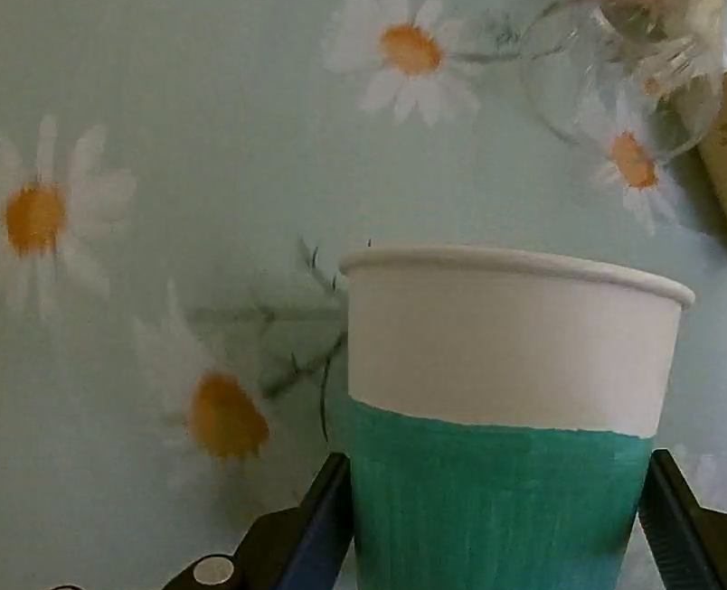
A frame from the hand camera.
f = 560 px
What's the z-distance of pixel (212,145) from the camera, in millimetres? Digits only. 154
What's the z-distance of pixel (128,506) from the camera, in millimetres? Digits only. 127
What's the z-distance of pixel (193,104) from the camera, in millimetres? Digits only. 154
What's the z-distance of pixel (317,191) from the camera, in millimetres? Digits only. 162
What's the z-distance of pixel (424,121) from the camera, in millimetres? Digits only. 180
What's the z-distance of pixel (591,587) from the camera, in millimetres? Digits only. 88
